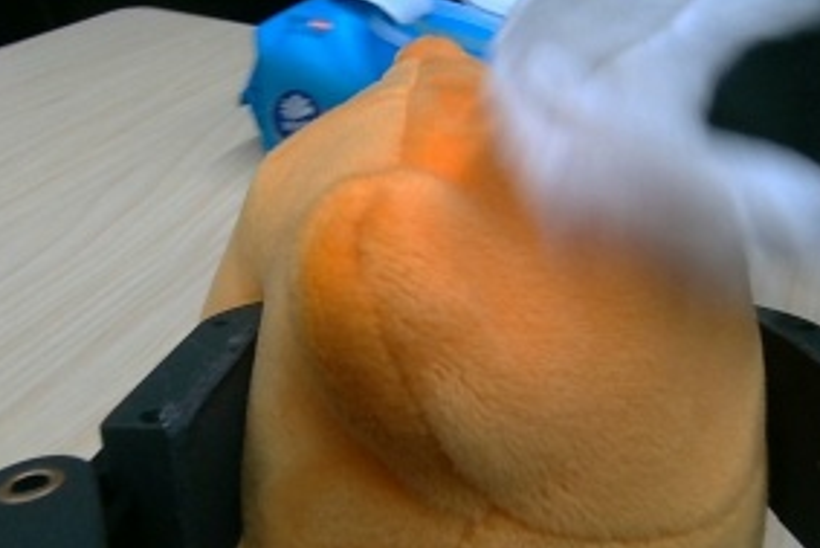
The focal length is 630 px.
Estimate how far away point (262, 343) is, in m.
0.080
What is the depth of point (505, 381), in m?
0.062
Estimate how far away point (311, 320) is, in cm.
6.4
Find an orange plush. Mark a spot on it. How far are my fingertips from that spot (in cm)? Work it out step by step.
Where the fingertips would meet: pixel (499, 340), depth ≈ 11.4 cm
Orange plush: pixel (502, 476), depth ≈ 6.3 cm
Forward = object depth - fingertip depth = 6.3 - 11.4 = -5.1 cm
Right of the fingertips ≈ -0.4 cm
Down from the fingertips ≈ 1.0 cm
Distance = √(forward² + right² + down²) = √((-5.1)² + (-0.4)² + 1.0²) = 5.2 cm
